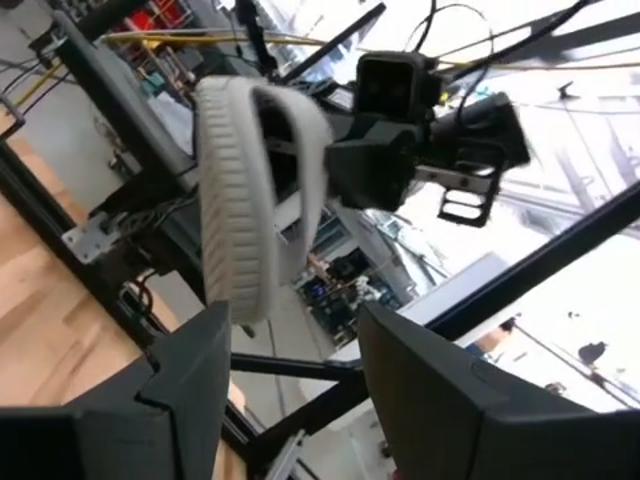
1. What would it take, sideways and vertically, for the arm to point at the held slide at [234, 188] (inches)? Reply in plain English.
To center the held slide at [234, 188] on the tool axis, the gripper moves 0.8 inches left and 0.5 inches up.
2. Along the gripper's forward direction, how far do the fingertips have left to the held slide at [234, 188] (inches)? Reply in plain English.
Along the gripper's pointing direction, the held slide at [234, 188] lies ahead of the fingertips by 3.5 inches.
